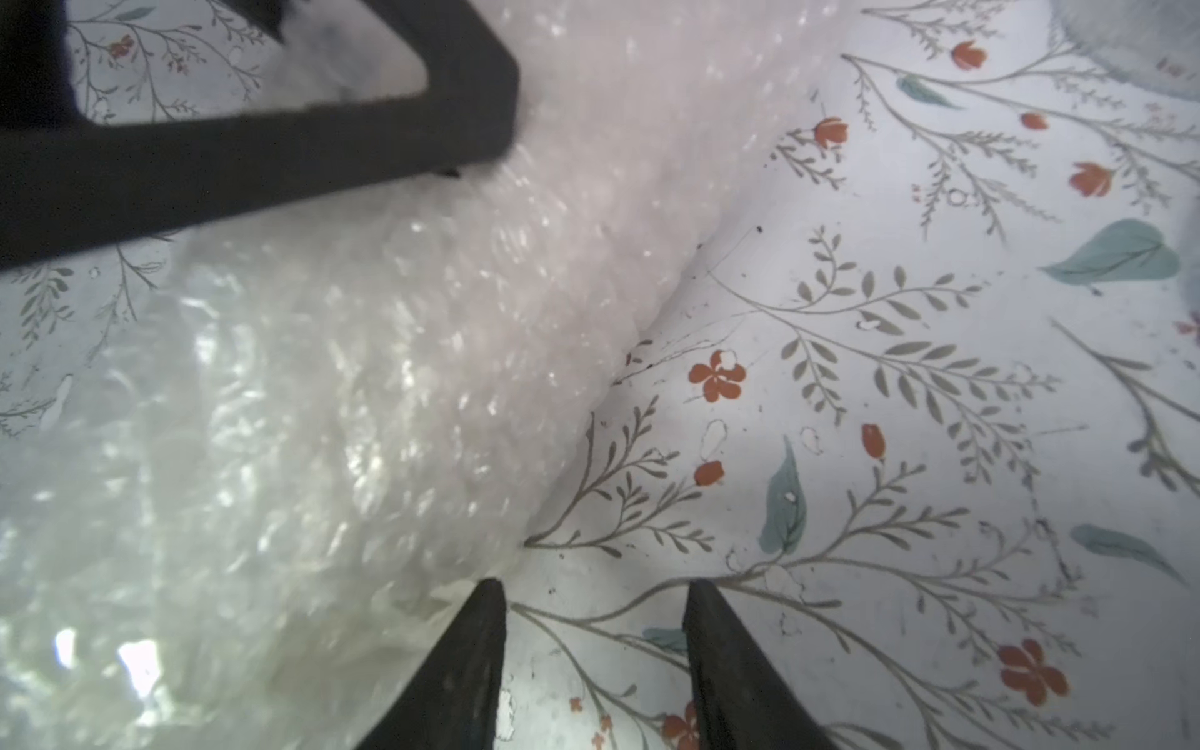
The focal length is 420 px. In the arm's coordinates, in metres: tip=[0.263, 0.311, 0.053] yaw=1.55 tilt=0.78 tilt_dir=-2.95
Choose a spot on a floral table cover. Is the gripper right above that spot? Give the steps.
Floral table cover: at (894, 430)
Spot straight below the gripper: (622, 579)
Offset right in the image ~ 0.083 m
Offset up in the image ~ 0.041 m
Image right, in the arm's axes = (cos(yaw), sin(yaw)) = (cos(1.55), sin(1.55)) = (0.021, 1.000)
Image up, in the arm's axes = (-sin(yaw), cos(yaw)) = (-1.000, 0.021)
Move = offset right * image right + offset up * image up = 0.083 * (0.021, 1.000) + 0.041 * (-1.000, 0.021) = (-0.039, 0.084) m
New position = tip + move = (0.263, 0.311) + (-0.039, 0.084) = (0.224, 0.395) m
Distance to move = sqrt((-0.039)**2 + 0.084**2) = 0.093 m
Lined up (within 0.02 m)? 0.093 >= 0.02, so no
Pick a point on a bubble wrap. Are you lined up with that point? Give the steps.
Bubble wrap: at (247, 529)
Spot straight below the gripper: (622, 579)
Offset right in the image ~ -0.050 m
Offset up in the image ~ 0.016 m
Image right, in the arm's axes = (cos(yaw), sin(yaw)) = (cos(1.55), sin(1.55)) = (0.021, 1.000)
Image up, in the arm's axes = (-sin(yaw), cos(yaw)) = (-1.000, 0.021)
Move = offset right * image right + offset up * image up = -0.050 * (0.021, 1.000) + 0.016 * (-1.000, 0.021) = (-0.017, -0.050) m
New position = tip + move = (0.263, 0.311) + (-0.017, -0.050) = (0.246, 0.261) m
Distance to move = sqrt((-0.017)**2 + (-0.050)**2) = 0.053 m
Lined up (within 0.02 m)? 0.053 >= 0.02, so no
